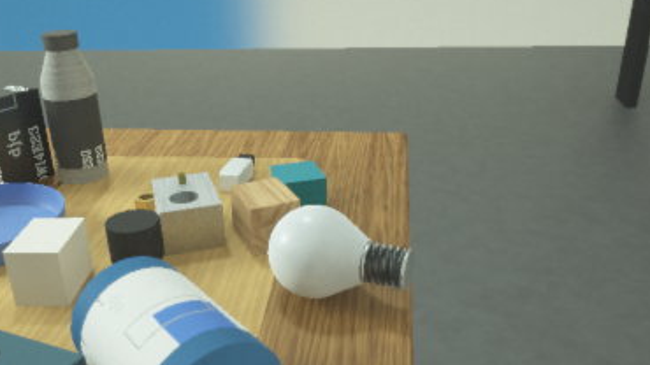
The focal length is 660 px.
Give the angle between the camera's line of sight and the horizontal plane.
23 degrees

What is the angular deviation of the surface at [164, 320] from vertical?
78 degrees

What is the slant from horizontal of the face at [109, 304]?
35 degrees

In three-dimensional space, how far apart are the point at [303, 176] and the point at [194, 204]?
0.104 m

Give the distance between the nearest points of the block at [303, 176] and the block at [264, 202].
0.014 m

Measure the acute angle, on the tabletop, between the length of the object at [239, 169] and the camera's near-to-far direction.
12 degrees

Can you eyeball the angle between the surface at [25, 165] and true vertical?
0 degrees

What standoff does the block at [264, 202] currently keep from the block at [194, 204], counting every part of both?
0.010 m

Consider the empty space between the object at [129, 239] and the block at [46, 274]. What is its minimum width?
0.013 m

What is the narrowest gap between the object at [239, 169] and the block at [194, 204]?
0.039 m

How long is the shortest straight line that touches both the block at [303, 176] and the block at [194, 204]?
0.054 m

